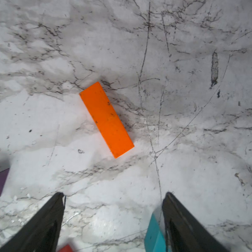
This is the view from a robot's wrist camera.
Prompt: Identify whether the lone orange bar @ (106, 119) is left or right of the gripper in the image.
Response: Left, no doubt.

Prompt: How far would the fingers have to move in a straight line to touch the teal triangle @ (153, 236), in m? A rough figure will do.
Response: I'd put it at 0.11 meters.

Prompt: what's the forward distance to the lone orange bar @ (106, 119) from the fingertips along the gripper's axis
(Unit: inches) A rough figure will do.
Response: 4 inches or so.

